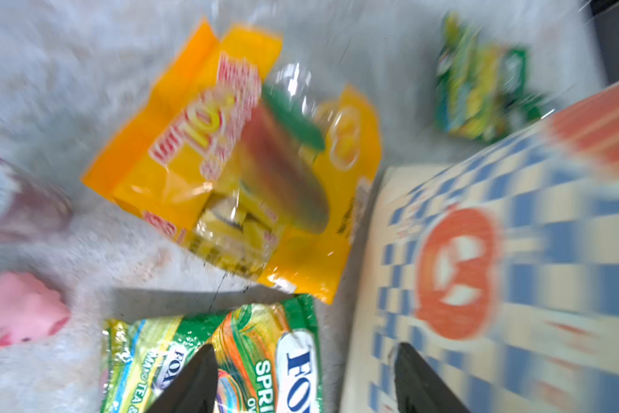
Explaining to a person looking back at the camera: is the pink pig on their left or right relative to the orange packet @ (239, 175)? right
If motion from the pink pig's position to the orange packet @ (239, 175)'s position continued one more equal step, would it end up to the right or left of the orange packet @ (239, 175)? right
